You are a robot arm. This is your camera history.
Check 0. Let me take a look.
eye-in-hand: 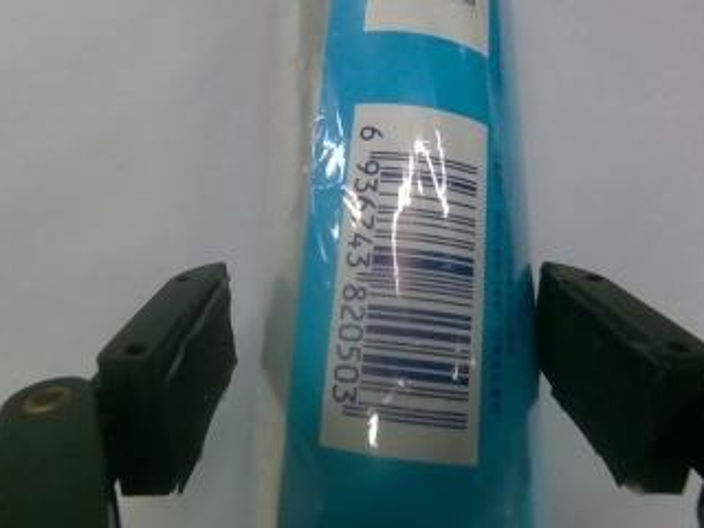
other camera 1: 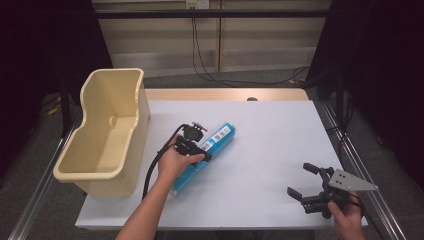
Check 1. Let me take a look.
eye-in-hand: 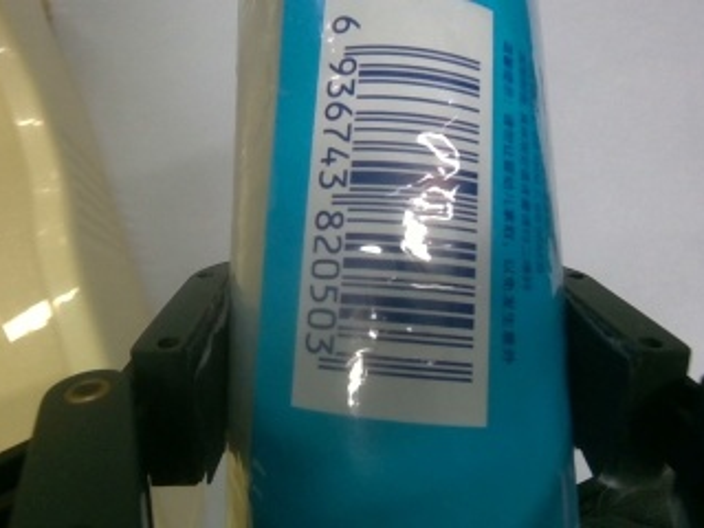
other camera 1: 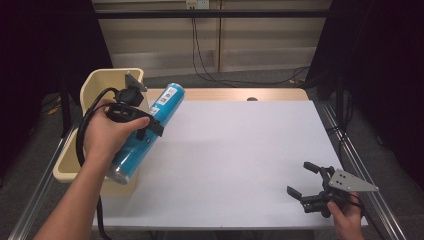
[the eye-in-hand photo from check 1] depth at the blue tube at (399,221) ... 70mm
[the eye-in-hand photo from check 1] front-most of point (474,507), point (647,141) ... point (474,507)
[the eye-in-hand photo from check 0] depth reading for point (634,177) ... 159mm
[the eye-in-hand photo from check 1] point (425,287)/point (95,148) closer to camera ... point (425,287)
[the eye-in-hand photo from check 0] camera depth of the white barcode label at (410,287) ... 76mm
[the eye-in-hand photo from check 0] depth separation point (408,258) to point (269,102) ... 72mm
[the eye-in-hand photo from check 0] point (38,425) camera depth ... 58mm
